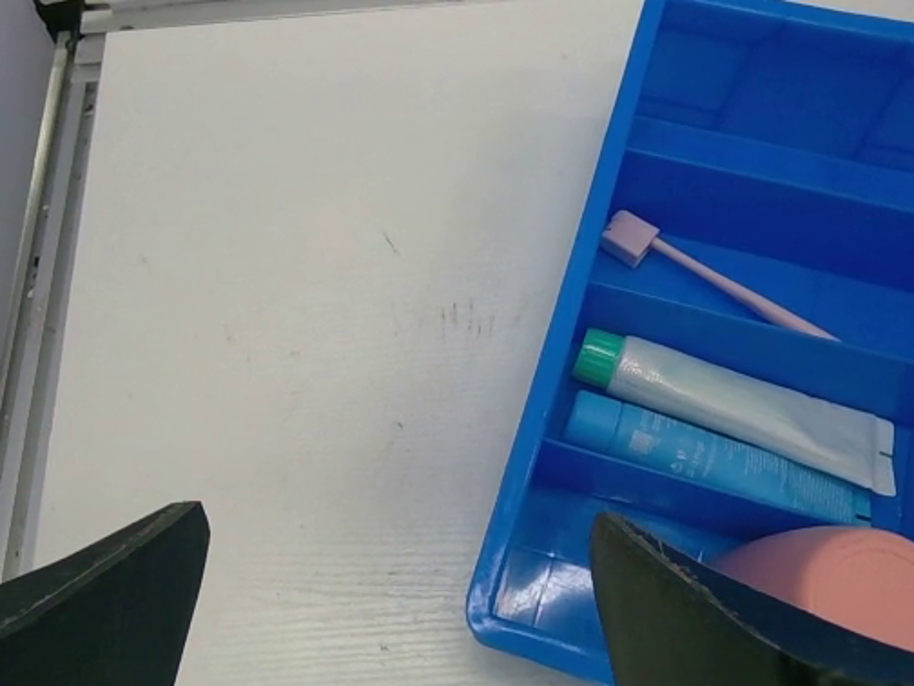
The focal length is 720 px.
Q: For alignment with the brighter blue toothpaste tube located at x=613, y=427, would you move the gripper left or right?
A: right
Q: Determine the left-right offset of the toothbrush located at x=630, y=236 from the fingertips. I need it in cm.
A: 11.7 cm to the right
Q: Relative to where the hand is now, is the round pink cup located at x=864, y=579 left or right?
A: right
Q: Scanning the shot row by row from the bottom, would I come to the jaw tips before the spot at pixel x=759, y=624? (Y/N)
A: N
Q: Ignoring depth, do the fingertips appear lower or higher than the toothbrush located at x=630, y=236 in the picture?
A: lower
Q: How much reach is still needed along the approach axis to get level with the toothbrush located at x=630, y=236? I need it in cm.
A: about 25.4 cm
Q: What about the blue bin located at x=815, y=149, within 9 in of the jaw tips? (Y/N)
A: N
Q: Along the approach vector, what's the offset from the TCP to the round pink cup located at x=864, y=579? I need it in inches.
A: about 1.4 in
